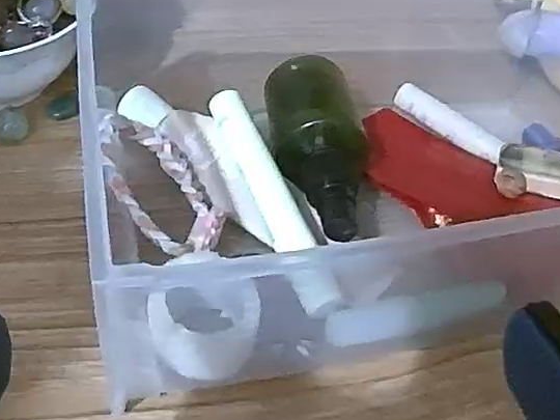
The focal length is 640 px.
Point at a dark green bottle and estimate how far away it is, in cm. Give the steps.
Location: (318, 143)
Edges: (278, 164), (364, 133)
Size in the image = √((364 - 278)² + (164 - 133)²) = 91 px
Real size ≈ 4.0 cm
Distance from the camera = focal length × real size / size in the image = 640 × 4.0 / 91 = 28.1 cm
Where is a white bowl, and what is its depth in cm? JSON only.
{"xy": [7, 78], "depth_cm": 27.6}
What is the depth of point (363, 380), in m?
0.222
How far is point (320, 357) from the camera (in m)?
0.215
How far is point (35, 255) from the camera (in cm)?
24.7
